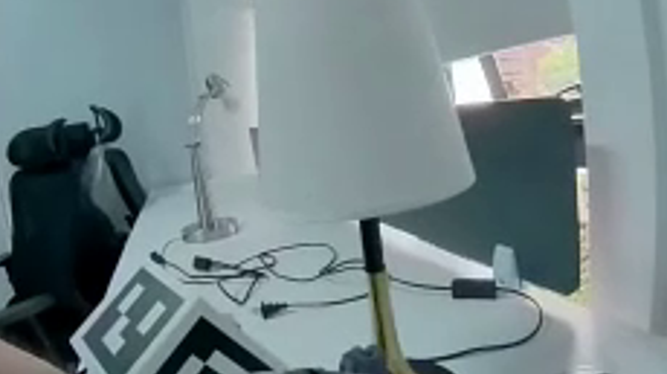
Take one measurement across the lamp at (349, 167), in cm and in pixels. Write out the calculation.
True span ≈ 13.7 cm
Edge pixels: (263, 191), (461, 137)
Apparent span = sqrt((461 - 263)^2 + (191 - 137)^2) = 205 px
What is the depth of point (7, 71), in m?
1.979
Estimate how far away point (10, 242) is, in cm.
204.7
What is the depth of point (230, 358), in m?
0.203
